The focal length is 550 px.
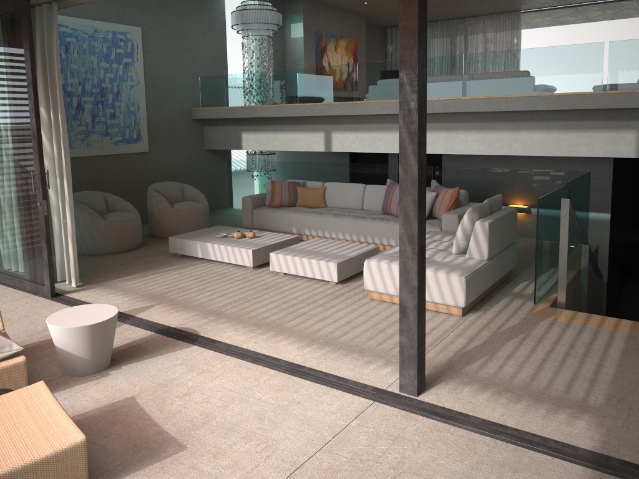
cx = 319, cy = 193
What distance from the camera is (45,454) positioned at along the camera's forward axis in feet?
8.07

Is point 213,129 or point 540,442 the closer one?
point 540,442

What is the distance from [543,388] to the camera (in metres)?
3.49

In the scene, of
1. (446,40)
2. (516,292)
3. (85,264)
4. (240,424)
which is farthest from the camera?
(446,40)

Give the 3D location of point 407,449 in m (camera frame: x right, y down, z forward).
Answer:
(0.46, 1.35, 2.91)

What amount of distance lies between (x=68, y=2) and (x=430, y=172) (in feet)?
17.5

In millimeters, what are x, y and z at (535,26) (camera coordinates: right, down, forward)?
(6369, -4913, 16242)

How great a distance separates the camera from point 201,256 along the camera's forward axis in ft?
22.3

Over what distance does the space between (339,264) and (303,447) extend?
2821 mm

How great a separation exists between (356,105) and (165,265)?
354 centimetres

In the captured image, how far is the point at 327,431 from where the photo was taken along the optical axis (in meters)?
3.10

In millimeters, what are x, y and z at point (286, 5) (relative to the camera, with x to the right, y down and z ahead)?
(-732, -4108, 12089)

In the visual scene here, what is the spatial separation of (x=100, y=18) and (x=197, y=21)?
203 cm

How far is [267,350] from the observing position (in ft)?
13.6

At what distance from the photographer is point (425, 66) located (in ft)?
10.6

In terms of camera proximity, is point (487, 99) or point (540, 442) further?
point (487, 99)

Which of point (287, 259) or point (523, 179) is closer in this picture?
point (287, 259)

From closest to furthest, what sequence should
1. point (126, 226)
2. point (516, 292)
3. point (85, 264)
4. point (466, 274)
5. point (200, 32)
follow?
point (466, 274), point (516, 292), point (85, 264), point (126, 226), point (200, 32)

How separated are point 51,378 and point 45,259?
197cm

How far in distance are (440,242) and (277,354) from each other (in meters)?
2.43

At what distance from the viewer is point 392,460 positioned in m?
2.82

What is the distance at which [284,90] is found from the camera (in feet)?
29.8

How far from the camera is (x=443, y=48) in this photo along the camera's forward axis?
48.9 feet
